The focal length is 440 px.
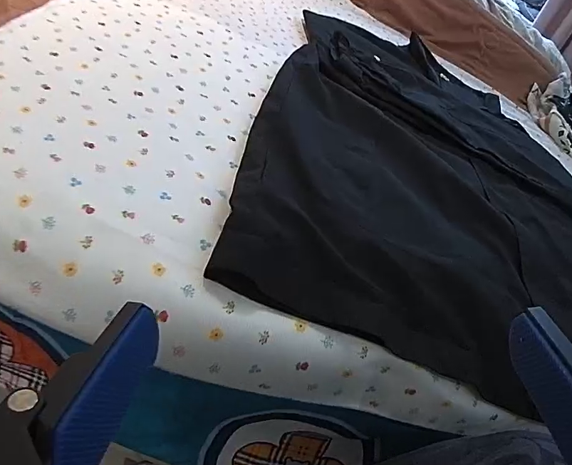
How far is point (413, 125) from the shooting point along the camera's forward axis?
531 mm

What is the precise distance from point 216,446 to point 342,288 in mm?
210

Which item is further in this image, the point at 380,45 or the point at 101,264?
the point at 380,45

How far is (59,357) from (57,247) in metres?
0.066

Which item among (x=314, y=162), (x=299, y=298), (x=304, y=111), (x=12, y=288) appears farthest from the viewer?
(x=304, y=111)

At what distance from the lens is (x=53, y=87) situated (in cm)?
27.4

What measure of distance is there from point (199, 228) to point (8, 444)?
0.667 ft

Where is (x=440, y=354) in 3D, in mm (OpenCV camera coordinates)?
(101, 84, 274)

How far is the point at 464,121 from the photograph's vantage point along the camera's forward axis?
2.085 ft

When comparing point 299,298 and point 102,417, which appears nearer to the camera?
point 102,417

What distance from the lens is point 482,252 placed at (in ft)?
1.170

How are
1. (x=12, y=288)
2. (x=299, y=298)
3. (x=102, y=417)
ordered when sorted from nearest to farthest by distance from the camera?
(x=102, y=417) → (x=12, y=288) → (x=299, y=298)

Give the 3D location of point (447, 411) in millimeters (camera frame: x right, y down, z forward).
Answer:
(112, 131, 281)

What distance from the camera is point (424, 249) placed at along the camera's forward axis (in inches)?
12.57

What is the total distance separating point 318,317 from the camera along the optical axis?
0.818 feet

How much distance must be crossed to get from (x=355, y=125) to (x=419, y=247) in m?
0.168

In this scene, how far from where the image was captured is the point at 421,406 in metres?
0.279

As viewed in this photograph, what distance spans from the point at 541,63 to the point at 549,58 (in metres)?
0.079

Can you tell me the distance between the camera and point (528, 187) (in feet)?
1.831

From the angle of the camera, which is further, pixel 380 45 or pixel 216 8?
pixel 380 45

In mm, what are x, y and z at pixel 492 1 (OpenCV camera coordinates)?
(595, -665, 1041)

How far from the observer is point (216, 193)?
0.287 metres

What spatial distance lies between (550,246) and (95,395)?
50.3 centimetres
